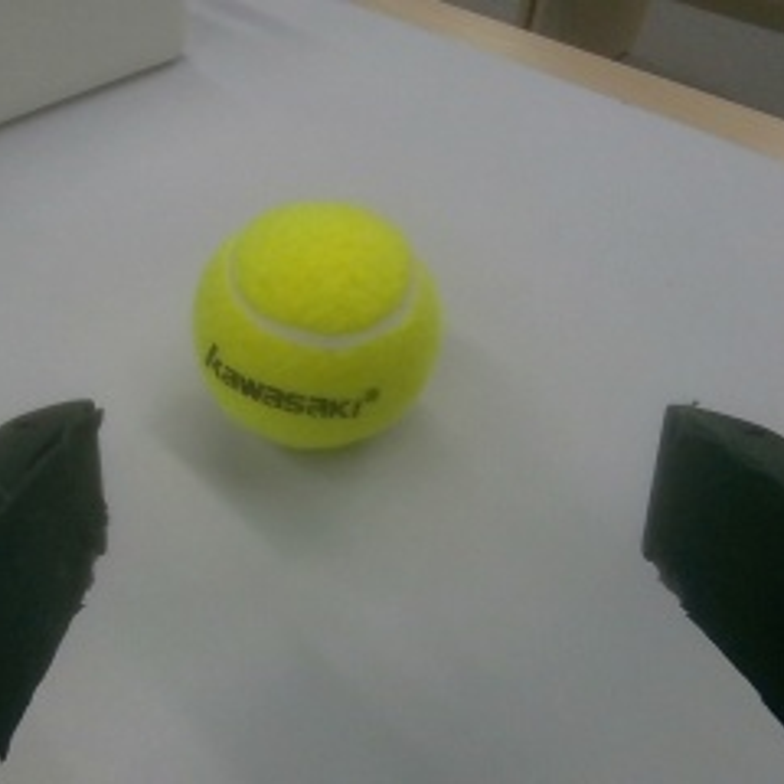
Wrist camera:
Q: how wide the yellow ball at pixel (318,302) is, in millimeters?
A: 62 millimeters or so.
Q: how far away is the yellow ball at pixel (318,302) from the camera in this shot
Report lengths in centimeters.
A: That's 16.4 centimeters.
